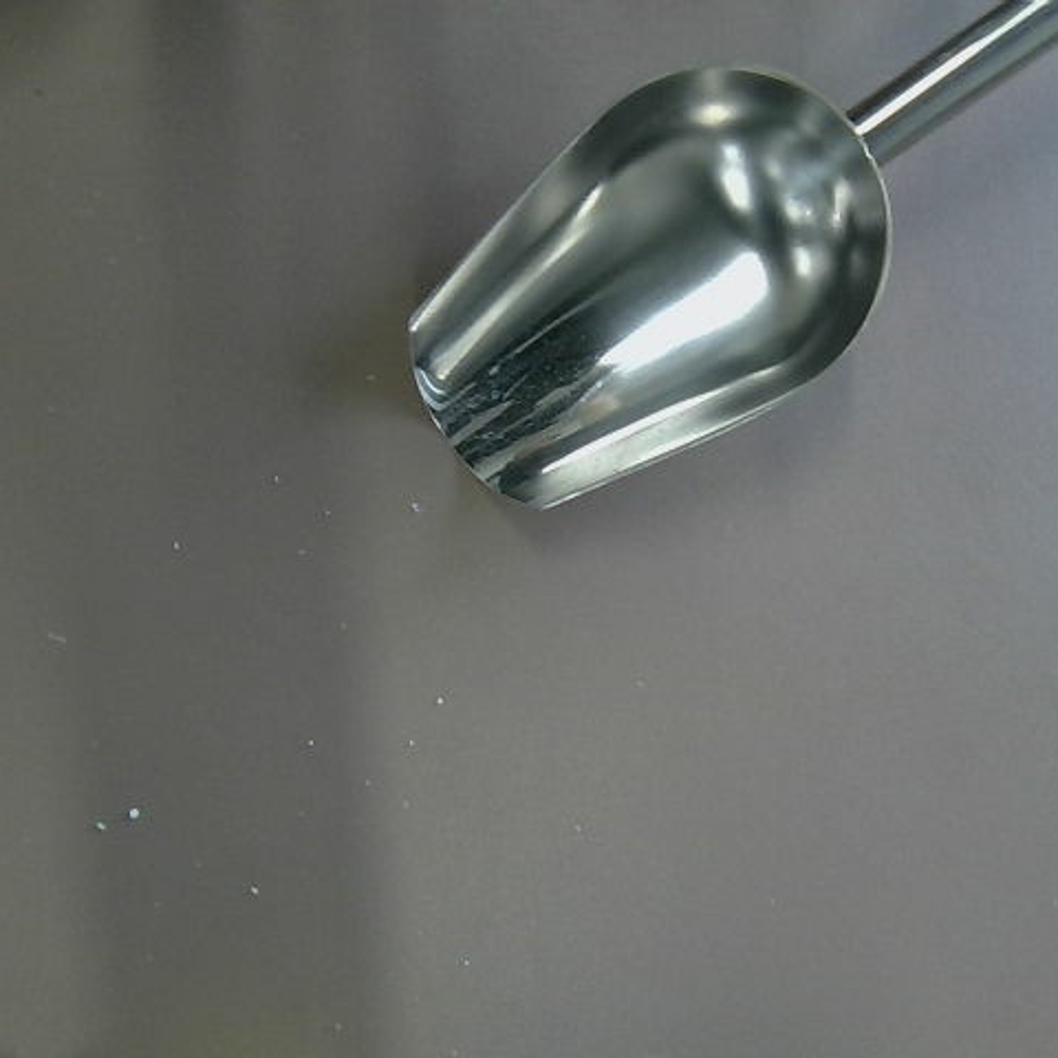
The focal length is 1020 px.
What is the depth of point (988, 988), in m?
0.344
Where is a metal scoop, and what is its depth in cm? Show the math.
Position in the image: (688, 265)
Endpoints: (643, 88), (868, 312)
Size in the image = sqrt((868 - 643)**2 + (312 - 88)**2) = 317 px
Physical size ~ 8.8 cm
Distance = focal length * physical size / size in the image = 1020 * 8.8 / 317 = 28.3 cm
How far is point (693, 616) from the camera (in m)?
0.331
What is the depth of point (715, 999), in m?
0.338
